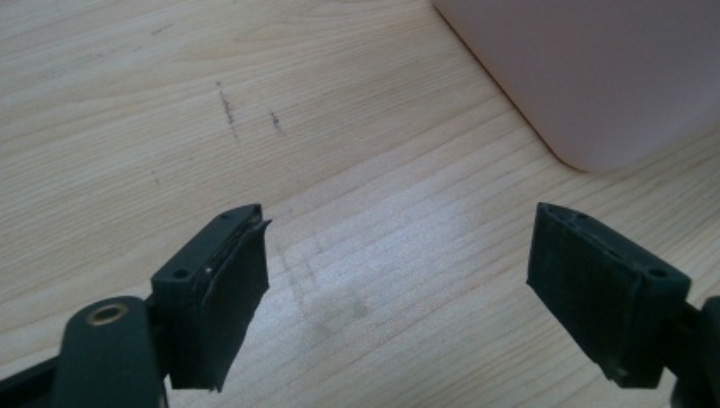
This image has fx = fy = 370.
Quick one: depth of the surface at <415, 56>? Reply in plain English.
200 mm from the camera.
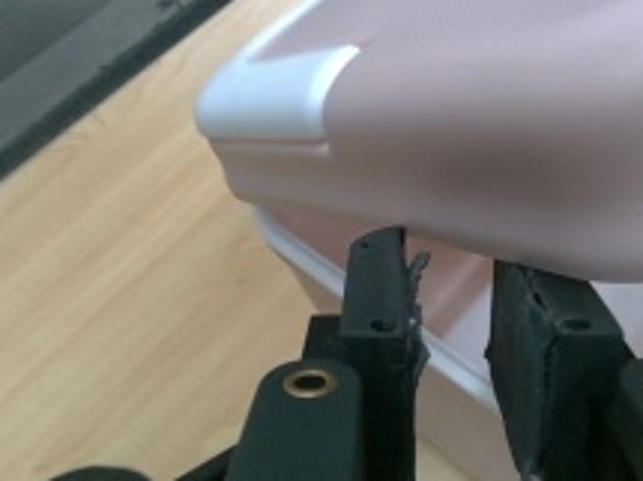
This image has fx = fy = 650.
Quick one: depth of the surface at <548, 207>? Reply in plain English.
84 mm from the camera.
